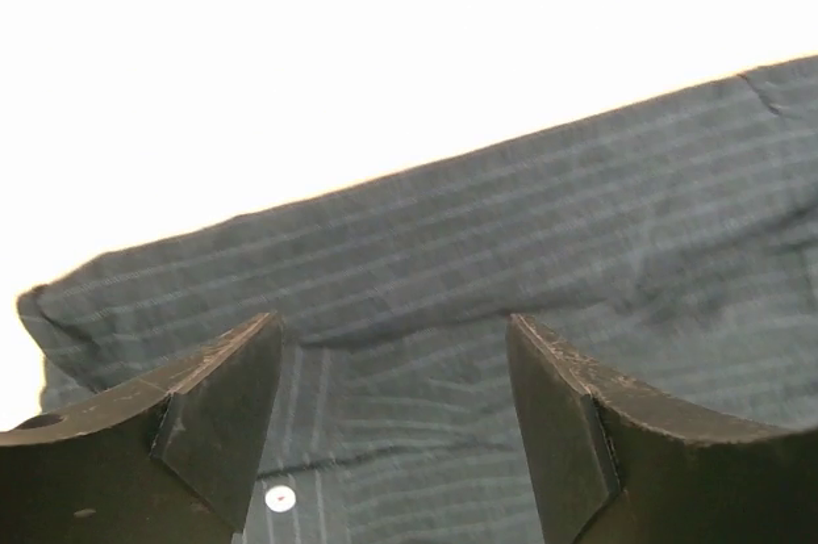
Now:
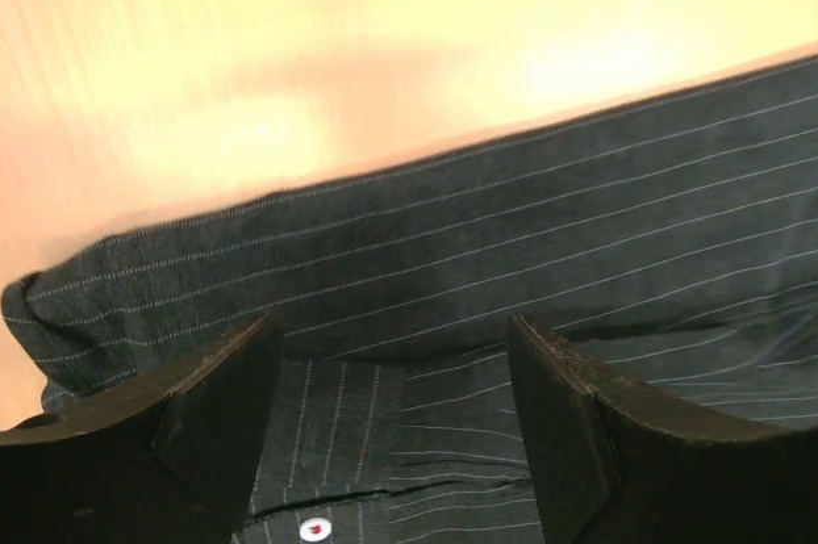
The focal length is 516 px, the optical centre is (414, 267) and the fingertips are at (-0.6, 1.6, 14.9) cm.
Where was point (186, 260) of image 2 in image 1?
[168, 267]
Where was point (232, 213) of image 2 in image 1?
[205, 232]
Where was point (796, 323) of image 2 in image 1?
[655, 299]
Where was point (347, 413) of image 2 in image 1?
[303, 388]
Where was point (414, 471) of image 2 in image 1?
[362, 438]
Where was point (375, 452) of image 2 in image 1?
[328, 422]
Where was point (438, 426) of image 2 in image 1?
[379, 396]
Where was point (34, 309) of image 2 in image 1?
[44, 310]
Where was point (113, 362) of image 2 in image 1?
[105, 354]
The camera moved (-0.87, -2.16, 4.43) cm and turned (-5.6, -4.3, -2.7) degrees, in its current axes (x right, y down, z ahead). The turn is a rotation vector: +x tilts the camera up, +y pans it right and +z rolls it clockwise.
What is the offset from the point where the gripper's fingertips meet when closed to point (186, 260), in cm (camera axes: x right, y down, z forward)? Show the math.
Match in image 1: (168, 267)
Lens distortion: small
Without the rotation = (168, 267) rotated by (5.6, 4.3, 2.7) degrees = (214, 207)
Shift in y = 207 - 260 = -53 px
Pixels from centre = 207 - 267 = -60 px
Depth = (focal length × move down - pixels from centre × move ahead) / shift = (516 × (-2.16) - (-60) × 4.43) / (-53) = (-1114.56 - (-265.8)) / (-53) = -848.76 / (-53) = 16.0 cm
Right of the camera = (x - centre x) × depth / focal length = (186 - 414) × 16.0 / 516 = -7.1 cm
Down from the camera = (y - centre y) × depth / focal length = (260 - 267) × 16.0 / 516 = -0.2 cm
From the fingertips = (right, down, depth) - fingertips = (-7.1, -0.2, 16.0) - (-0.6, 1.6, 14.9) = (-6.5, -1.8, 1.1) cm
Between the fingers? no
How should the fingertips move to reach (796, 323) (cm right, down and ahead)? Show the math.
Match in image 1: (655, 299)
Lens distortion: small
Without the rotation = (655, 299) rotated by (5.6, 4.3, 2.7) degrees = (703, 261)
Shift in x = 703 - 796 = -93 px
Pixels from centre = 703 - 414 = 289 px
Depth = (focal length × move right - pixels from centre × move ahead) / shift = (516 × (-0.87) - 289 × 4.43) / (-93) = (-448.92 - 1280.27) / (-93) = -1729.19 / (-93) = 18.6 cm
Right of the camera ≈ 14.0 cm
Down from the camera ≈ 2.1 cm
From the fingertips = (right, down, depth) - fingertips = (14.0, 2.1, 18.6) - (-0.6, 1.6, 14.9) = (14.6, 0.5, 3.7) cm
Between the fingers? no
